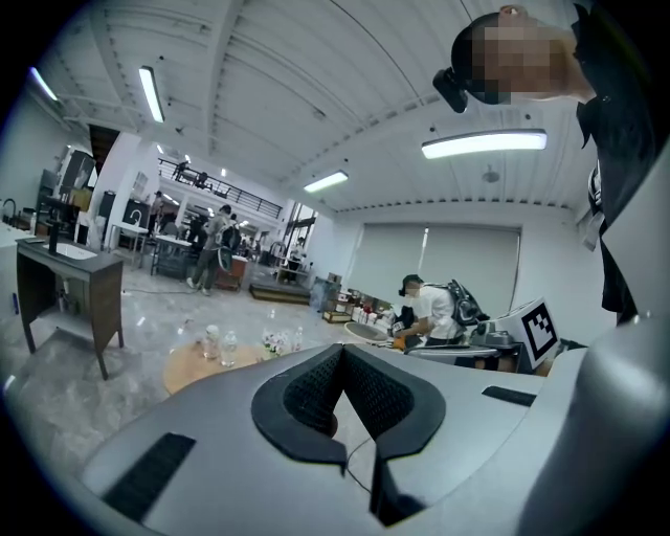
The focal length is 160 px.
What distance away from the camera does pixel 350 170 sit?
257.7 centimetres

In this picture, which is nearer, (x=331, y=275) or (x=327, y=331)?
(x=327, y=331)

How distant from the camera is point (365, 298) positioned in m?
3.774

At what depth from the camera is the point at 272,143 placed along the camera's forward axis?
7.317ft

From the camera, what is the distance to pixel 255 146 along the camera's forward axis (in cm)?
232.1

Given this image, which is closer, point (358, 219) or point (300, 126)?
point (300, 126)

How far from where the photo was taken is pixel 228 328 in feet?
5.758

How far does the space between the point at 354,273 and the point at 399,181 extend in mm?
2461

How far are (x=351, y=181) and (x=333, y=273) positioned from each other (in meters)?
2.488

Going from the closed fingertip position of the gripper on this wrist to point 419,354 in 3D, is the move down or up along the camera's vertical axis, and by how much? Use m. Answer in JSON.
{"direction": "down", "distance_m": 0.048}

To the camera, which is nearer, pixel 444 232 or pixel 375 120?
pixel 375 120

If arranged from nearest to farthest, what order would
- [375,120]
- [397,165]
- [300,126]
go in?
[375,120] → [300,126] → [397,165]

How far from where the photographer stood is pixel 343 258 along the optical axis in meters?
4.358

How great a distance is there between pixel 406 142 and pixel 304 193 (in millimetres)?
3079

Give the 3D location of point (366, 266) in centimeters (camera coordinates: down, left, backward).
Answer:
(-1.1, -67.9, -394.9)

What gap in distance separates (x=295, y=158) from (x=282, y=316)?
296.6 centimetres

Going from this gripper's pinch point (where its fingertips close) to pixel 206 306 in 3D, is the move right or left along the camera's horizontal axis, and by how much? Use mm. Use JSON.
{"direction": "left", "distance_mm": 2111}

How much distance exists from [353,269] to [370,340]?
2.377 m

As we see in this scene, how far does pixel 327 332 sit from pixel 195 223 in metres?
3.949

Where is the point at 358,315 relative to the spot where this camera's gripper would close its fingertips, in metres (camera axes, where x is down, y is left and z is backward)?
(1.082, -0.425, -3.474)

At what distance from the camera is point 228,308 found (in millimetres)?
2315

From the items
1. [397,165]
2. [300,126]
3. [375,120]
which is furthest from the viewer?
[397,165]

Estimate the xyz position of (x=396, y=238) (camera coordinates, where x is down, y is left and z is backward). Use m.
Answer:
(-0.666, -1.304, -3.535)

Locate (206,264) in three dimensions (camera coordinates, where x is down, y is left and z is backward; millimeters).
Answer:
(-47, 2475, -2453)

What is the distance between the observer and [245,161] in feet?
9.423

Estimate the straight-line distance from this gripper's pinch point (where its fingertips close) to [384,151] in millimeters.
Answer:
2524

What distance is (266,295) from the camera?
3472 mm
